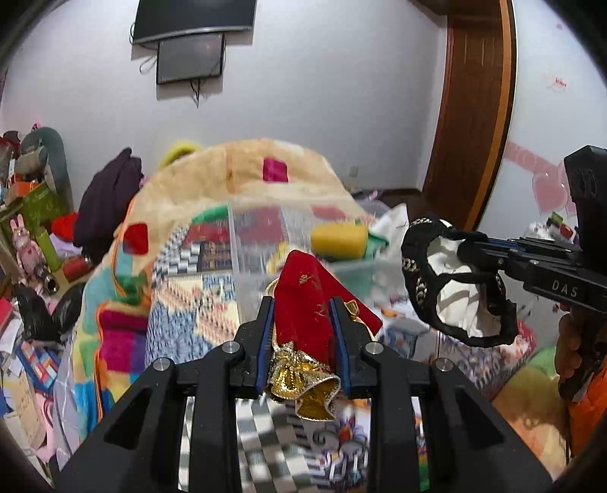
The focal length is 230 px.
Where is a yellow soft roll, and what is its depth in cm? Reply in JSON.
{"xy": [332, 240], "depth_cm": 26.8}
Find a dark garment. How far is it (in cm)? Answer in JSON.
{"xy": [108, 195], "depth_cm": 53.5}
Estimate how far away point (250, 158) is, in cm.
69.0
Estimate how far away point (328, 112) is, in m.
1.472
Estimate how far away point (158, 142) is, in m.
1.149
